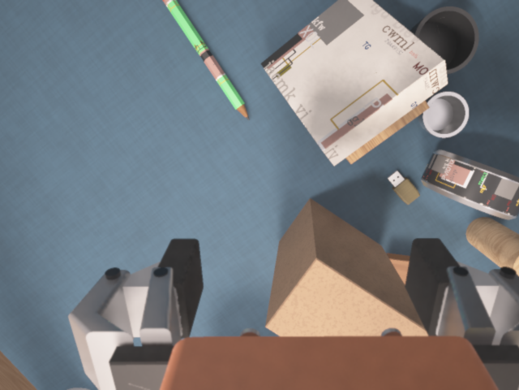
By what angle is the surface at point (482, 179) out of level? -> 20°
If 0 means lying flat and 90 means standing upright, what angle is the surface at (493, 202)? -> 1°
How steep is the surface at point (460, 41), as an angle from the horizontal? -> 87°
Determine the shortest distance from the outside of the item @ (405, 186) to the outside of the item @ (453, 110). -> 5 centimeters
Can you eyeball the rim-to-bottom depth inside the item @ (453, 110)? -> 2 centimeters
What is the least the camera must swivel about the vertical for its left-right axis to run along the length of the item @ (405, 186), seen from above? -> 47°
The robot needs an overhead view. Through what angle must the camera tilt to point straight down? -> 14°
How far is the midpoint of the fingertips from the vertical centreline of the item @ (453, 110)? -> 14 centimeters
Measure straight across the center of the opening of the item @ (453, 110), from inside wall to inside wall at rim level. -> 3 centimeters
